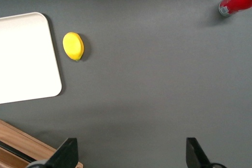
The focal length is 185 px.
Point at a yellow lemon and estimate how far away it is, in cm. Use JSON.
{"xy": [73, 46], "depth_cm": 55.5}
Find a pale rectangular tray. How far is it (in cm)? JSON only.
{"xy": [20, 58], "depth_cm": 59.8}
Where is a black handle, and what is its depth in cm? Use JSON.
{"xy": [7, 149], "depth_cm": 51.2}
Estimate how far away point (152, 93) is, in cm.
61.0
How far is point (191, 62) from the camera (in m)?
0.591
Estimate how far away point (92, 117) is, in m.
0.628
